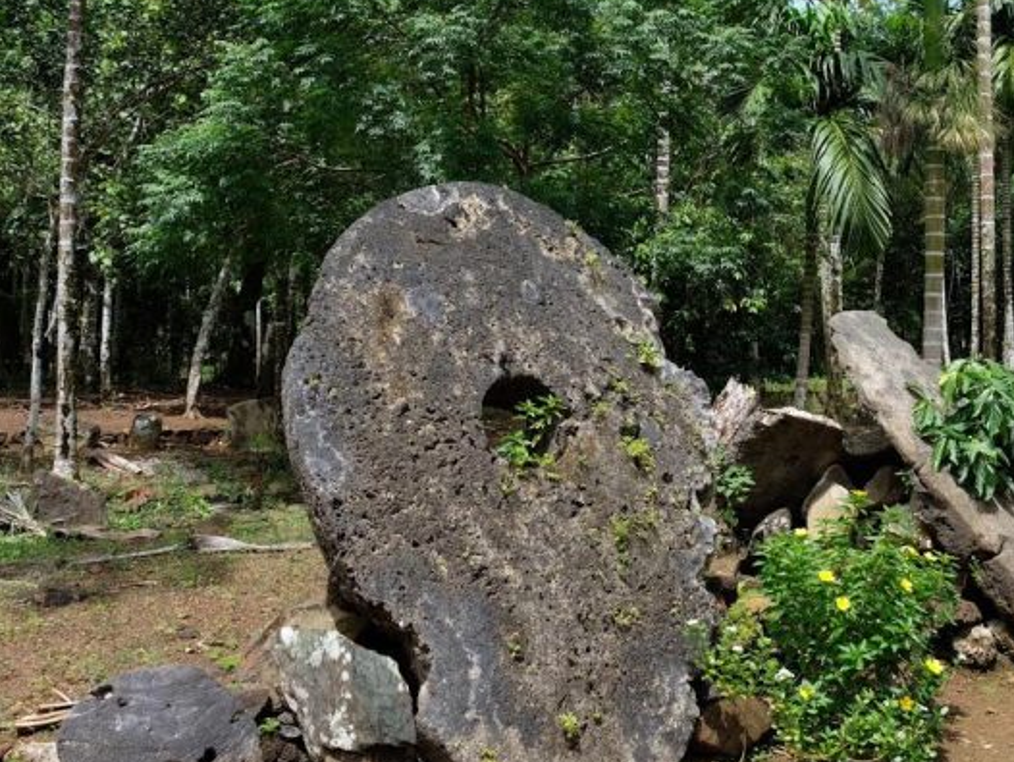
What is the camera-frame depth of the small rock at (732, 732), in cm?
490.2
